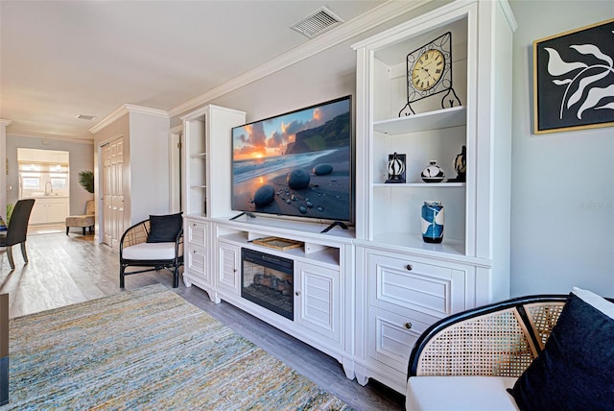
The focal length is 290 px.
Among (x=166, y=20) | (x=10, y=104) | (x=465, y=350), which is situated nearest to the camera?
(x=465, y=350)

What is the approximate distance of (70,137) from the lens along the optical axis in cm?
754

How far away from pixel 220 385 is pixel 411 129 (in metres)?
1.94

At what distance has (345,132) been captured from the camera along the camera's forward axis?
6.89 feet

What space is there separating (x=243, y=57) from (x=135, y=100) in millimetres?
2415

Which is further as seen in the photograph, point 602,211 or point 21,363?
point 21,363

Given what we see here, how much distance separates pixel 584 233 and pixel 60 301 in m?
4.24

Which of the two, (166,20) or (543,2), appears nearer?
(543,2)

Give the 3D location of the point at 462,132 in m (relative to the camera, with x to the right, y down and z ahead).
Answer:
(0.94, -0.44, 1.78)

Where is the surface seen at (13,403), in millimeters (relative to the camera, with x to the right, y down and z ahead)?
(-1536, 1038, 1545)

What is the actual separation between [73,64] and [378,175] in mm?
3445

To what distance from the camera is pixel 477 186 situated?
136cm

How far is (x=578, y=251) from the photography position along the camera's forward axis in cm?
145

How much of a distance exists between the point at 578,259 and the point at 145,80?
4272 mm

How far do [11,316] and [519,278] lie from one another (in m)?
3.97

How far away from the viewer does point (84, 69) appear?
10.7 ft

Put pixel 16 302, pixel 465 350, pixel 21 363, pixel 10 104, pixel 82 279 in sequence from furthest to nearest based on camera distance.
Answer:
pixel 10 104 → pixel 82 279 → pixel 16 302 → pixel 21 363 → pixel 465 350

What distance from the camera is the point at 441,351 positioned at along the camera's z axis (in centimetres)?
120

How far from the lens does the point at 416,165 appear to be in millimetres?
1966

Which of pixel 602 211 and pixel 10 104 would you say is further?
pixel 10 104

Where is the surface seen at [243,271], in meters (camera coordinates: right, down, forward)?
(-0.58, 0.59, 2.66)

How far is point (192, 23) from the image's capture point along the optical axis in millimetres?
2309

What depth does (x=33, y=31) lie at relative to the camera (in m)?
2.46
